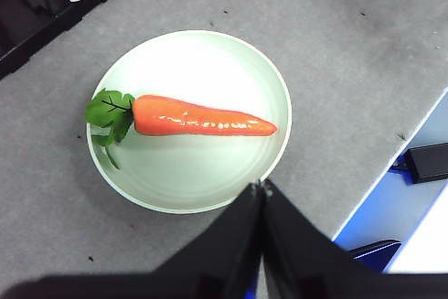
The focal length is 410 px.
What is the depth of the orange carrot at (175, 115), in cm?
39.7
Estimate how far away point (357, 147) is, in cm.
41.8
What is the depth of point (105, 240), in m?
0.380
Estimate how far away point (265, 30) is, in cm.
48.2
